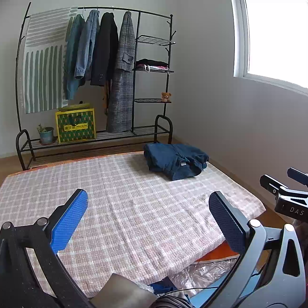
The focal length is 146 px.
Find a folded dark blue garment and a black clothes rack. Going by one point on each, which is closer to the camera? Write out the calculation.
Folded dark blue garment: pixel (176, 161), depth ≈ 66.2 cm
Black clothes rack: pixel (133, 87), depth ≈ 113.3 cm
Depths: 66.2 < 113.3
Answer: folded dark blue garment
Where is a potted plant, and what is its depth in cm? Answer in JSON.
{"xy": [46, 135], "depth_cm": 99.1}
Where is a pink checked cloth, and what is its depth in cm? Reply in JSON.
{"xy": [111, 201], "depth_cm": 48.3}
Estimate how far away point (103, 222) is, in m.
0.40
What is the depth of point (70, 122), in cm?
103.5
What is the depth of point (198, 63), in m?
1.31
